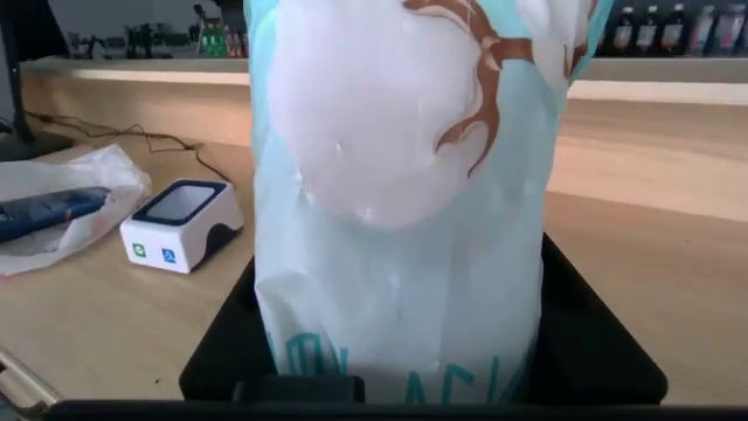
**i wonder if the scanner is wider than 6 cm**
yep

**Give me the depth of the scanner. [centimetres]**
40.8 cm

